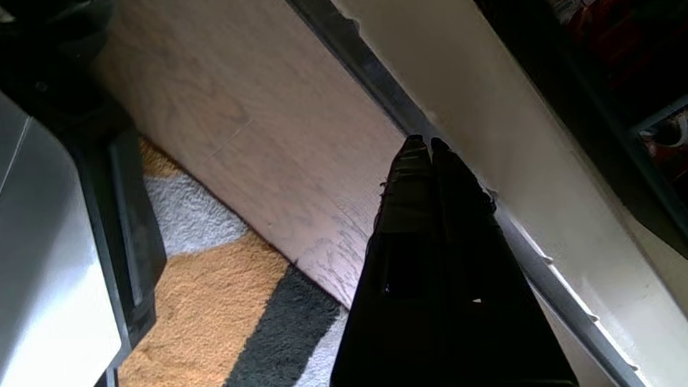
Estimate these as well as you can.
Q: Any idea how far the spot at (64, 330) is from the striped rug at (226, 322)? In cm, please.
A: around 30.0 cm
Q: Is the spot at (187, 200) nearer than 100 cm to the camera or not? Yes or no?
A: yes
Q: How far off is the striped rug at (226, 322) from whoever took this picture? In cm, please.
A: around 58.9 cm
Q: Distance of the spot at (84, 285) from the lens? In cm, please.
A: around 28.7 cm
